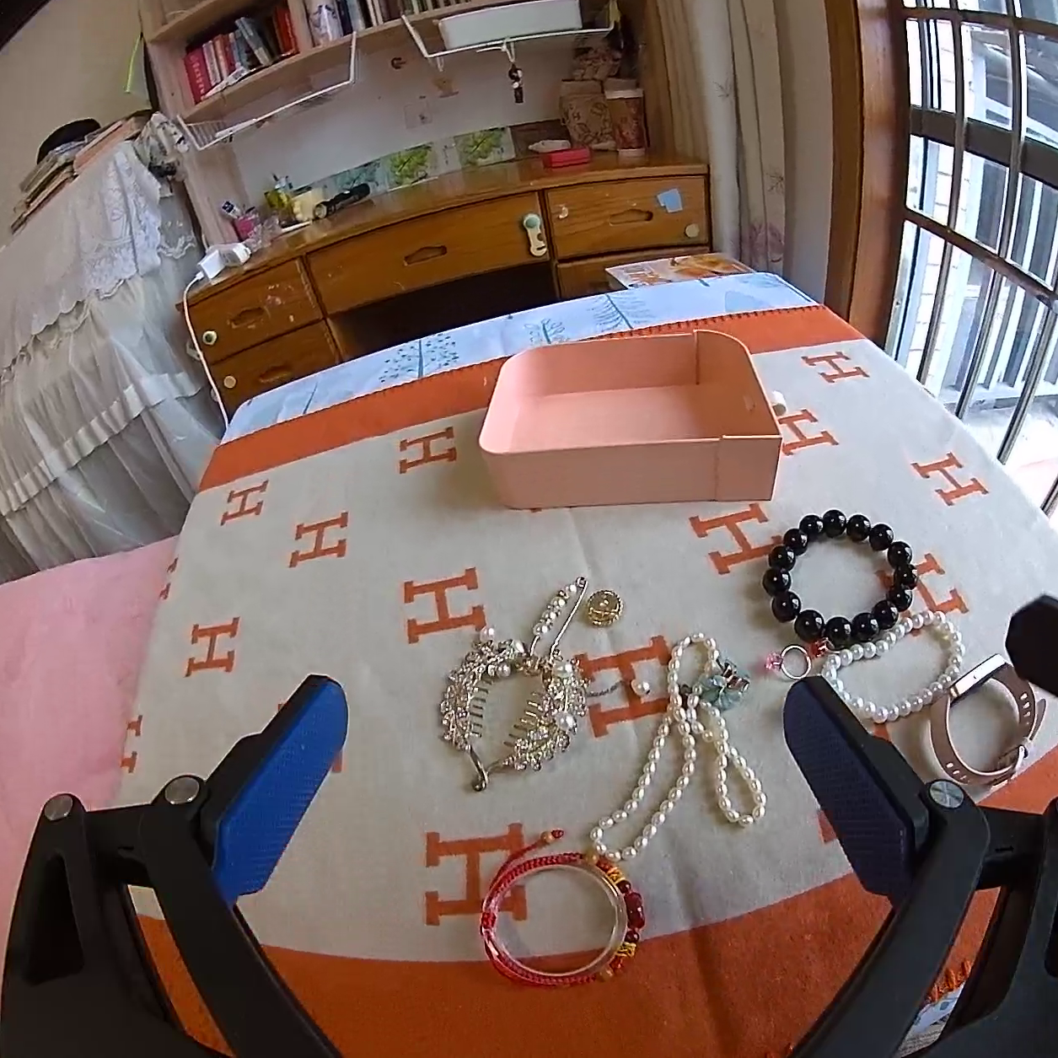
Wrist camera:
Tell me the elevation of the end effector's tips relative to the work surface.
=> ~4.3 inches
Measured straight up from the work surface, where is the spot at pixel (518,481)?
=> ~1.0 inches
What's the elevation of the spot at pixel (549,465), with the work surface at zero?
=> ~1.4 inches
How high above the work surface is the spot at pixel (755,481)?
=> ~0.6 inches
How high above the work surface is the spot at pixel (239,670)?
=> ~0.0 inches
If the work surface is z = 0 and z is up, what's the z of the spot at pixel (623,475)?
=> ~0.9 inches
